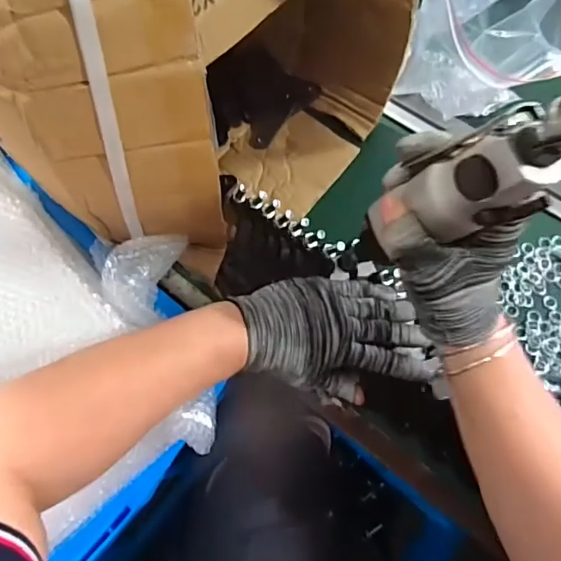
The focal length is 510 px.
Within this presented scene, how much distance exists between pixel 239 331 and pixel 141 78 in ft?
0.65

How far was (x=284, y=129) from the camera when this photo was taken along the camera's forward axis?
20.99 inches

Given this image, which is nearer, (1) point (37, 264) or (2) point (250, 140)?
(1) point (37, 264)

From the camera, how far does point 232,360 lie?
0.40 metres

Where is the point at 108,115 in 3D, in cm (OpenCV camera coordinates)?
(-11.2, -10.9, 31.6)

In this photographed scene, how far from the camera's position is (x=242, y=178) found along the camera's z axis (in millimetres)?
518

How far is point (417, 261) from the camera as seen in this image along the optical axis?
0.29 meters

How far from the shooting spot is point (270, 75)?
0.52m

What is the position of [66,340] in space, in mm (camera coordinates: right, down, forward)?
(-170, 44, 404)

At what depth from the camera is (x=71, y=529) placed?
391 mm

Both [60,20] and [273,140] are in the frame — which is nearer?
[60,20]

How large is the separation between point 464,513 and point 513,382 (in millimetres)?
146

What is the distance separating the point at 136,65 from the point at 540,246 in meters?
0.40

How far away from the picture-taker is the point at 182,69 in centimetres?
31.0

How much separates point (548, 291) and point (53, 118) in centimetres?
44.2

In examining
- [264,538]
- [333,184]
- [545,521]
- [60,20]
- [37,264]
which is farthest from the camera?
[333,184]

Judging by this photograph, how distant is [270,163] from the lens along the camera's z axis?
0.52 m

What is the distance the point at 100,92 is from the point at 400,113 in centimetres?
33.9

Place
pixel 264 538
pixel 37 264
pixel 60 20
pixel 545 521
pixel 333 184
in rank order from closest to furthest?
pixel 60 20 → pixel 545 521 → pixel 37 264 → pixel 264 538 → pixel 333 184

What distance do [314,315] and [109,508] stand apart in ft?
0.71

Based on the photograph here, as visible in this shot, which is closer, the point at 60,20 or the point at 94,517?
the point at 60,20

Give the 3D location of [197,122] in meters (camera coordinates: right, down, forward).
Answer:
(-0.058, -0.112, 0.340)

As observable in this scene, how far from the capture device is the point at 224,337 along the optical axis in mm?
390
